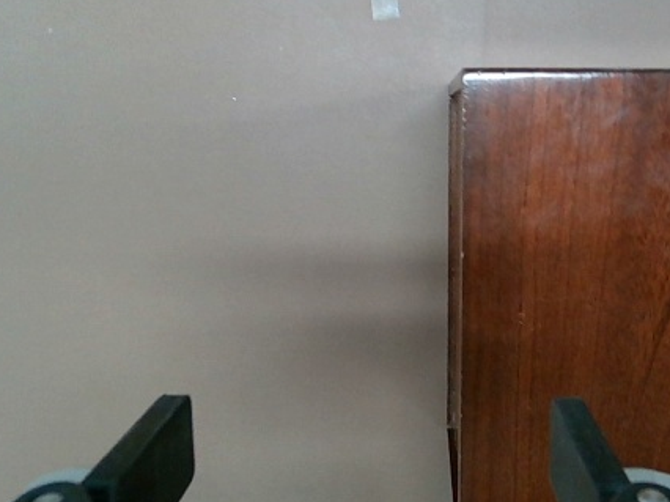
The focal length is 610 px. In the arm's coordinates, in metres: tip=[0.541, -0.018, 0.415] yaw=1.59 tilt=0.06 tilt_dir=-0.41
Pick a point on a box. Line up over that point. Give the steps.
Box: at (666, 306)
Spot straight below the gripper: (410, 190)
Error right in the picture ≈ 0.163 m
Error up in the picture ≈ -0.045 m
Picture right, in the arm's axes = (cos(yaw), sin(yaw)) = (cos(1.59), sin(1.59)) = (-0.019, 1.000)
Picture up, in the arm's axes = (-sin(yaw), cos(yaw)) = (-1.000, -0.019)
Move = error right × picture right + error up × picture up = 0.163 × (-0.019, 1.000) + (-0.045) × (-1.000, -0.019) = (0.042, 0.164) m
Target = tip + move = (0.541, -0.018) + (0.042, 0.164) = (0.583, 0.146) m
Length of the move = √(0.042² + 0.164²) = 0.169 m
Lined up before moving (within 0.02 m)? 0.169 ≥ 0.02, so no
